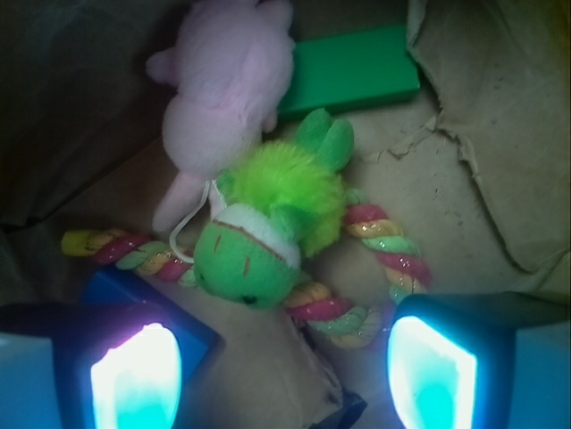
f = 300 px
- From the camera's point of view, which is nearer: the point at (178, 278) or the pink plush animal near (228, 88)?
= pink plush animal near (228, 88)
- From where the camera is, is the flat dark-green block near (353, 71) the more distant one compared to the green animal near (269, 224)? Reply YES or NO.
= YES
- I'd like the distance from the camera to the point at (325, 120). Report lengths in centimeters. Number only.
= 10.6
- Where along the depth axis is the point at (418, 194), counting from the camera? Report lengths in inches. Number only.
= 5.3
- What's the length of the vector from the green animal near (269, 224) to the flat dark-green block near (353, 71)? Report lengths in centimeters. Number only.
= 7.7
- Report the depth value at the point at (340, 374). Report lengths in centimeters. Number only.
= 13.7
